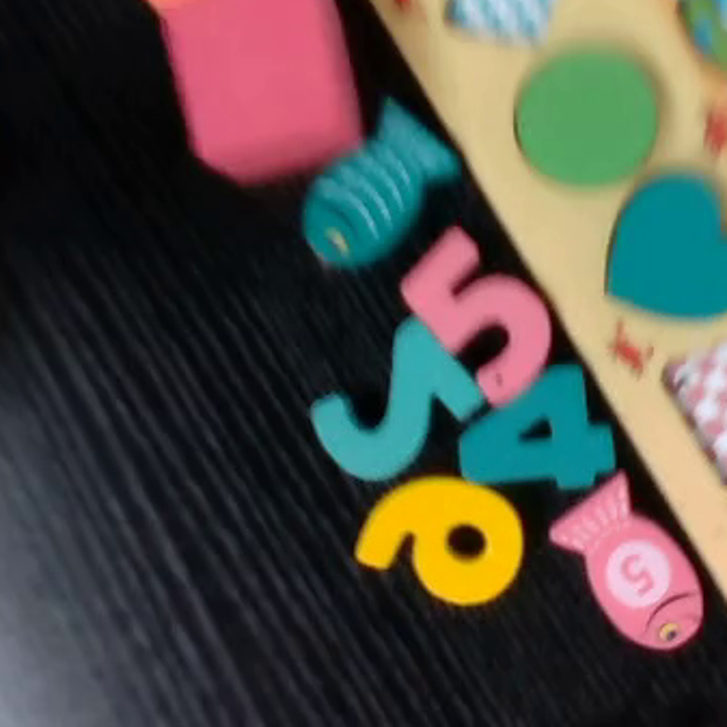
The pink fish at pixel <641, 577> measures 2.3 cm across.
The object referred to as the pink fish at pixel <641, 577> is roughly 4.2 cm long.
In camera coordinates, the pink fish at pixel <641, 577> has a depth of 32.3 cm.
